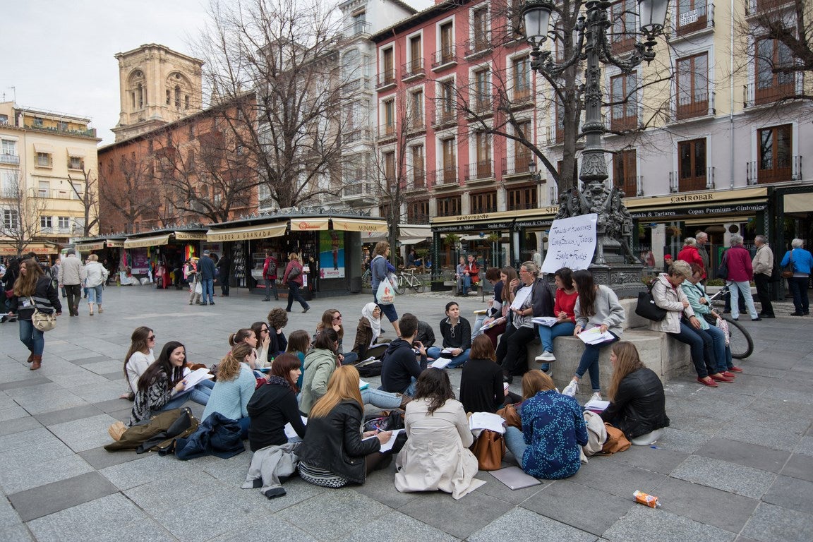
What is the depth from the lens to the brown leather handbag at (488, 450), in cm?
383.0
